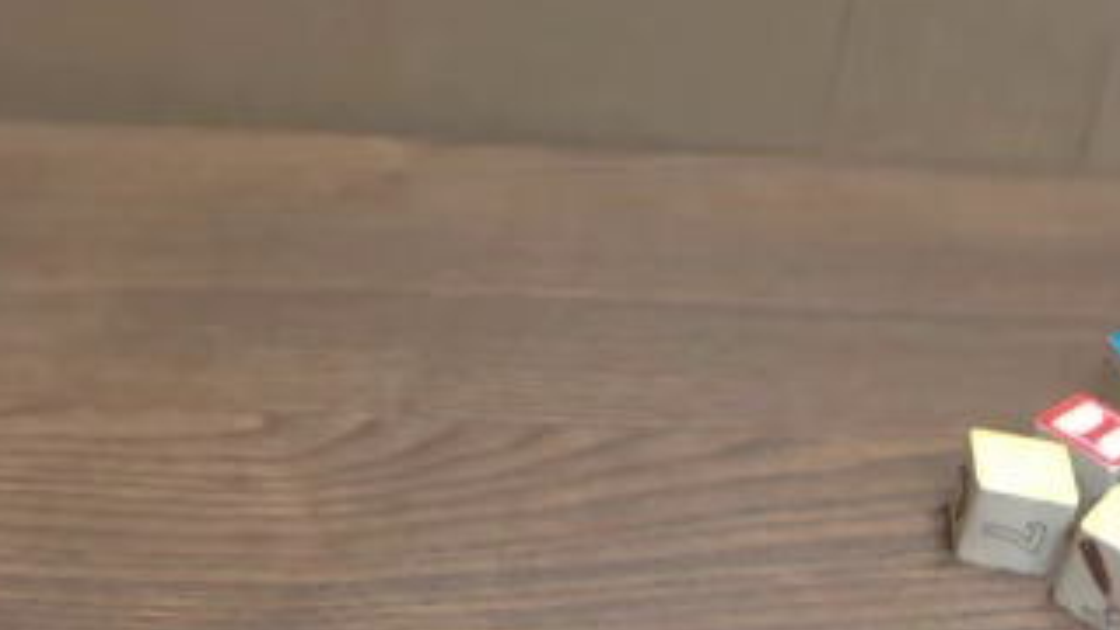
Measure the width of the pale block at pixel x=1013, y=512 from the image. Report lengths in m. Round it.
Around 0.03 m across.
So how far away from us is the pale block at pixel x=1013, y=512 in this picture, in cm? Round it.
Roughly 34 cm from the viewpoint.
